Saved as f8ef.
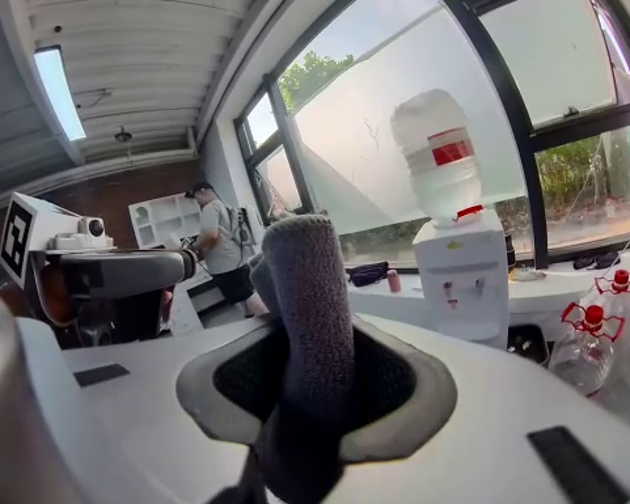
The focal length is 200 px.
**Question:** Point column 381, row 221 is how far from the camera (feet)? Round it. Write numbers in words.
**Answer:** Five feet

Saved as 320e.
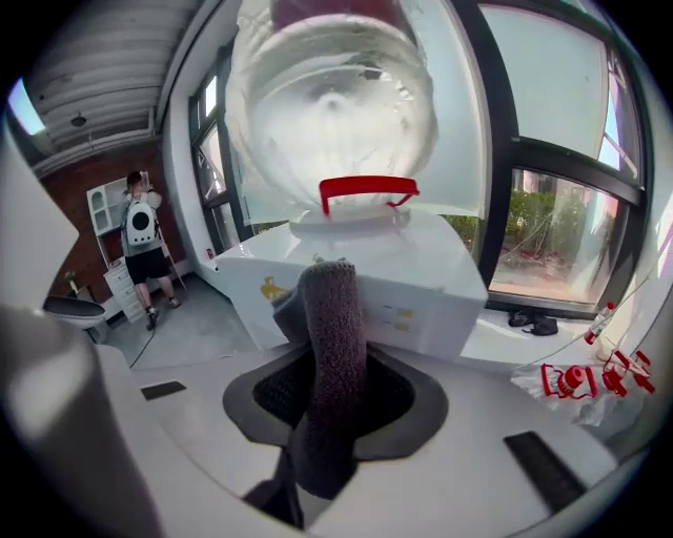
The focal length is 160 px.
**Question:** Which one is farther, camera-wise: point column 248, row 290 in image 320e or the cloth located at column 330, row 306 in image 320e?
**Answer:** Point column 248, row 290 in image 320e

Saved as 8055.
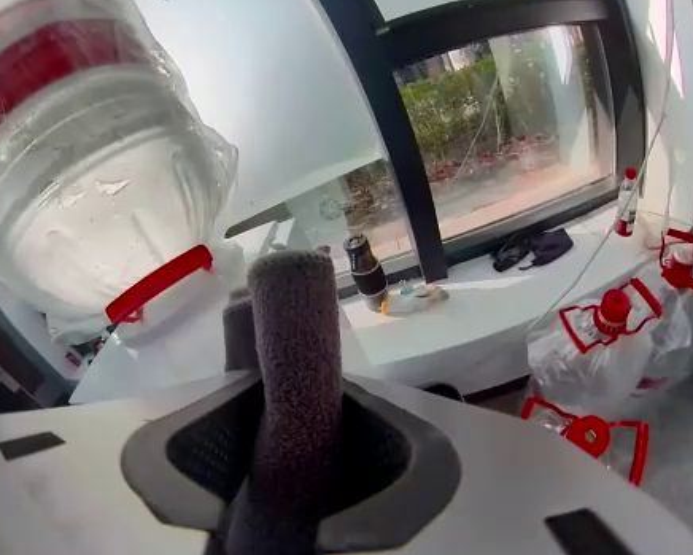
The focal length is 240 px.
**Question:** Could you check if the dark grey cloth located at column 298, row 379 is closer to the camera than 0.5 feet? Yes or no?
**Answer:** Yes

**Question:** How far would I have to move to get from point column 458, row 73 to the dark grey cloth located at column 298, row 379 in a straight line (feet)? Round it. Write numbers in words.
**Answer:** Three feet

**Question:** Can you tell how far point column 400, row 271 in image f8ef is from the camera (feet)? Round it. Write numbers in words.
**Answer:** Five feet

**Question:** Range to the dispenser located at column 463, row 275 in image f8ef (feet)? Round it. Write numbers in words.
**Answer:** Two feet

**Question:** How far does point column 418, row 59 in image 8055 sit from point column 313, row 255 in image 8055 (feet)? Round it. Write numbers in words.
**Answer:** Two feet

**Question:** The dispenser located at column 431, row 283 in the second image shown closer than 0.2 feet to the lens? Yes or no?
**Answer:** No

